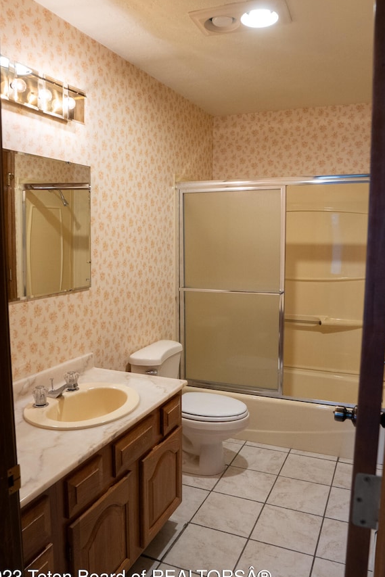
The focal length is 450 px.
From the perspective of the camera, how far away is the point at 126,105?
9.09 ft

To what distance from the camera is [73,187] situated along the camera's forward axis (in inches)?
91.4

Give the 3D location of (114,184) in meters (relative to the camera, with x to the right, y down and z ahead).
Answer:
(-0.47, -0.62, 2.69)

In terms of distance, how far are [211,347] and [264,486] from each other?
115 cm

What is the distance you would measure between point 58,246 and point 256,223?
164 centimetres

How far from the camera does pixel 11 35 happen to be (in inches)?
74.6

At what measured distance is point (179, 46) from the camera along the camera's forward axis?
2.51 metres

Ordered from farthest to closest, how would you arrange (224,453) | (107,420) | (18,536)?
(224,453) > (107,420) > (18,536)

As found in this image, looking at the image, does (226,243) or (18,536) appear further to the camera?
(226,243)

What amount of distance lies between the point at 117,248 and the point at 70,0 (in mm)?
1292

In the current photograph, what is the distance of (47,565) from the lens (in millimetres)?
1415

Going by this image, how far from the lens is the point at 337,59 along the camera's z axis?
2.74 metres

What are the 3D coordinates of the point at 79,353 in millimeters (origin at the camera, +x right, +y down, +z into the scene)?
(-610, 350, 2445)

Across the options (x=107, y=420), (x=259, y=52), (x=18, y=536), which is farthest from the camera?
(x=259, y=52)

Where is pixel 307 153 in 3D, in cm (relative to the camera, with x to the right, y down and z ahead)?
(99, -117, 393)

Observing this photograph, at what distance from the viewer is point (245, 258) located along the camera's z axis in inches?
136

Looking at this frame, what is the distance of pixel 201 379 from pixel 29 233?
2070 millimetres

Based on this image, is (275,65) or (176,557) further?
(275,65)

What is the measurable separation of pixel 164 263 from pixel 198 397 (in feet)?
3.32

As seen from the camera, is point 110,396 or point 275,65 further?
point 275,65

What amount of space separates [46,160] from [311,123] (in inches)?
102

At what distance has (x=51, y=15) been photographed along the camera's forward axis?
2108 millimetres

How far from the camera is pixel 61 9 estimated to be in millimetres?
2081
